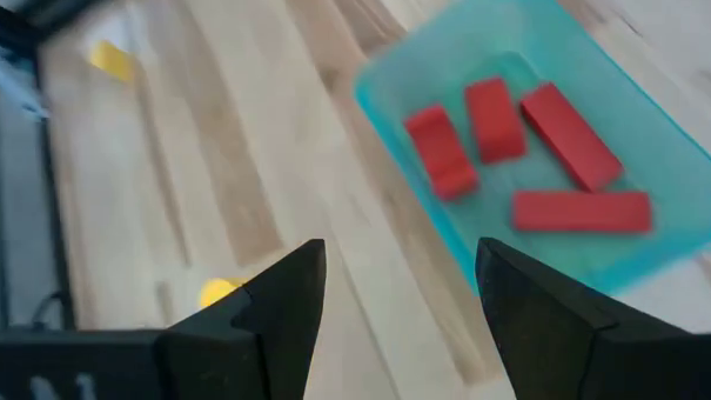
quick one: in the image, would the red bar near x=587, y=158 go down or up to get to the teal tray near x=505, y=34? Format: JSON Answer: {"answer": "up"}
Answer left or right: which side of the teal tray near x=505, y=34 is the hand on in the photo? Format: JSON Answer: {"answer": "left"}
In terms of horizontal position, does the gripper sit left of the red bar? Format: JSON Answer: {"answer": true}
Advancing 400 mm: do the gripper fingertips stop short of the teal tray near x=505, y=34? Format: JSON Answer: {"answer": false}
